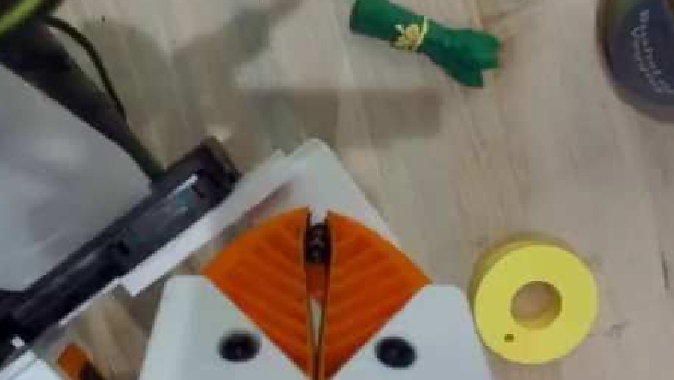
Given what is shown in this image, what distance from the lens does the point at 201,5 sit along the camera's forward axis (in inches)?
13.80

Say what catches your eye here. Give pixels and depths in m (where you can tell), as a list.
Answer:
- wooden table (590, 166): 0.397 m
- holder (266, 188): 0.183 m
- green vegetable (427, 36): 0.349 m
- bucket (657, 53): 0.322 m
- yellow ring (501, 306)

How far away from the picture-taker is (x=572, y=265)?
1.279 ft

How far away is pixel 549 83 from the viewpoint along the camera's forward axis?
384 mm

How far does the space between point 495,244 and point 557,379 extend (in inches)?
4.68

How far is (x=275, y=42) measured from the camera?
35.9 centimetres

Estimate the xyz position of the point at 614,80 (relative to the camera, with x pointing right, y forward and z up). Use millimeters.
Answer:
(191, 390, 76)

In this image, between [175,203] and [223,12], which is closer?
[175,203]

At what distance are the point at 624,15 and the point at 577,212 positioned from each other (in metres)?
0.14

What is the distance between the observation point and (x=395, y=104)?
0.38 meters

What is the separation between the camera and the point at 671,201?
40.8 centimetres

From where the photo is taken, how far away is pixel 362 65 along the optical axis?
0.37 metres

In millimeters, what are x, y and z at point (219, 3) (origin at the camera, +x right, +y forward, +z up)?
(-77, 352, 122)

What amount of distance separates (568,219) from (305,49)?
223mm

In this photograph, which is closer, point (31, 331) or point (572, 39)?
point (31, 331)

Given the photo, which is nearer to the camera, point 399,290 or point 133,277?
point 399,290

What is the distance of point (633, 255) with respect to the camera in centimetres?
41.1

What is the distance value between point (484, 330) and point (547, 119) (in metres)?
0.15
